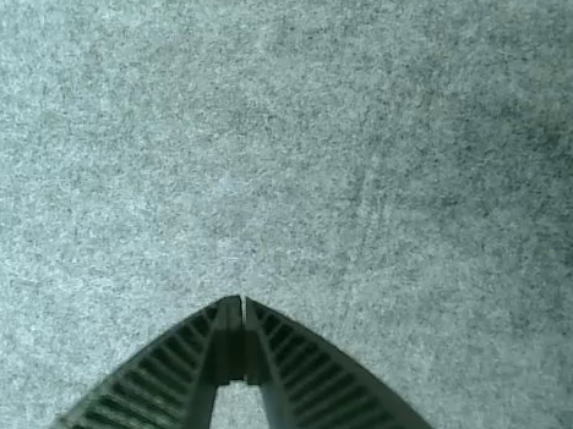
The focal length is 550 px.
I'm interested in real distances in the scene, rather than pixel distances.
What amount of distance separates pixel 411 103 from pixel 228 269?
12.1 cm

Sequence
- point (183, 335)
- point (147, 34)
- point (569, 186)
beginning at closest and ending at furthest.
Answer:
point (183, 335), point (569, 186), point (147, 34)

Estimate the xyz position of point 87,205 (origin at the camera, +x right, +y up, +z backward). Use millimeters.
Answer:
(-105, 5, -290)

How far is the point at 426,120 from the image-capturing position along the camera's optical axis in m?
0.265

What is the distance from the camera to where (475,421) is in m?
0.262

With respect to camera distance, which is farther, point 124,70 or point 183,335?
point 124,70

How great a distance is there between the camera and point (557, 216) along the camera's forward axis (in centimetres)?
25.8

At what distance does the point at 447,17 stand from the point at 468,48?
1.8cm

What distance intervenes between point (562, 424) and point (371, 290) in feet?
0.345

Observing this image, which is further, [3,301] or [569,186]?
[3,301]

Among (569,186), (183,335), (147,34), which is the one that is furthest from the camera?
(147,34)

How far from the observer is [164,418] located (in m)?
0.093

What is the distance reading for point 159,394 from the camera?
0.329 ft

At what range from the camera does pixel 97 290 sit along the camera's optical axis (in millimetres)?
290

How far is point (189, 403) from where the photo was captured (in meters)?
0.098

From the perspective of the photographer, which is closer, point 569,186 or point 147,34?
point 569,186

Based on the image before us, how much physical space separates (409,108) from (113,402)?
208 millimetres

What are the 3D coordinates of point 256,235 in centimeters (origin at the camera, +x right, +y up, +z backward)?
(-1.5, -1.0, -27.7)

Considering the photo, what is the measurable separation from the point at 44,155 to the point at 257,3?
13.8 centimetres

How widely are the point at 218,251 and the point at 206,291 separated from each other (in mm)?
22

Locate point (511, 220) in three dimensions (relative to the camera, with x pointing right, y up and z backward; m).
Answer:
(0.105, -0.003, -0.261)

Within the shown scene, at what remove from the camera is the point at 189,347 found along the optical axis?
0.117 meters

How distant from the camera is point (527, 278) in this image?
26.0cm
